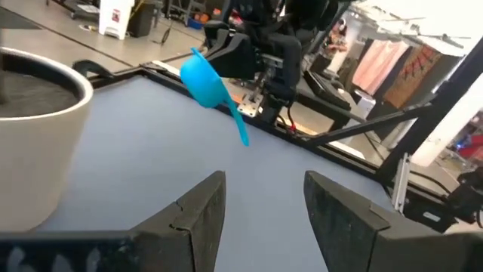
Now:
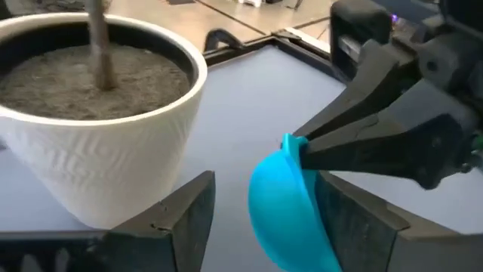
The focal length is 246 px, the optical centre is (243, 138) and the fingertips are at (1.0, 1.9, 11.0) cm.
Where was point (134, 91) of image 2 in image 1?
[26, 105]
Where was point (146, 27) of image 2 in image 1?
[25, 55]
